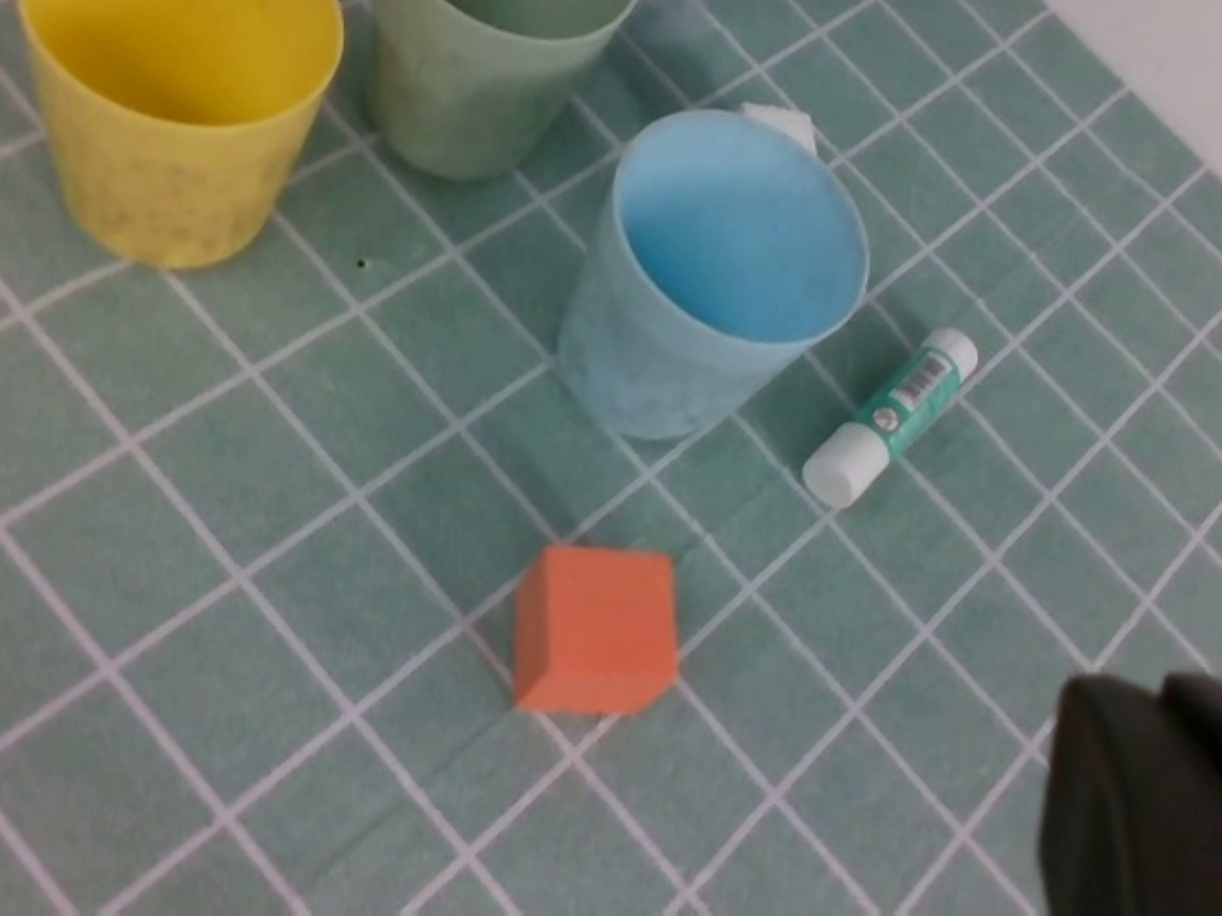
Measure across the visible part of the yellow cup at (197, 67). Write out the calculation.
Real size ≈ 7.8 cm
Endpoints: (39, 104), (344, 34)
Size in the image = √((344 - 39)² + (104 - 34)²) = 313 px
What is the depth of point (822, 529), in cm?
43.5
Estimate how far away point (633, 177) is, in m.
0.376
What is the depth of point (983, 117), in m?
0.551
